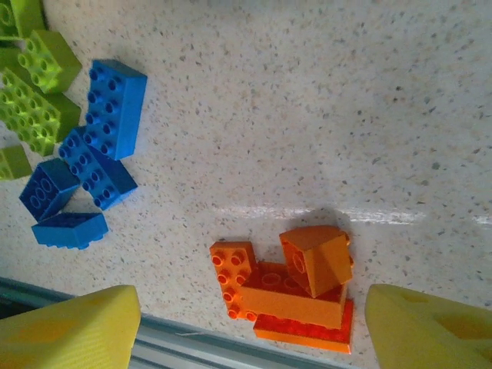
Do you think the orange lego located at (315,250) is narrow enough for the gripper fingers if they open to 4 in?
yep
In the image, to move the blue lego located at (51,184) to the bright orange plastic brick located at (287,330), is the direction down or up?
down
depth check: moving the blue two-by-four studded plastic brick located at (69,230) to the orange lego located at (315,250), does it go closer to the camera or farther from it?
closer
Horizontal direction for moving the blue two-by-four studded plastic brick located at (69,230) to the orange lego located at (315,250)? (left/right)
right
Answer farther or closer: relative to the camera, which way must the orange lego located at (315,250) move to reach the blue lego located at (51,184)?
farther
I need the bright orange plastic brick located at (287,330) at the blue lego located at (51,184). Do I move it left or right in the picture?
left
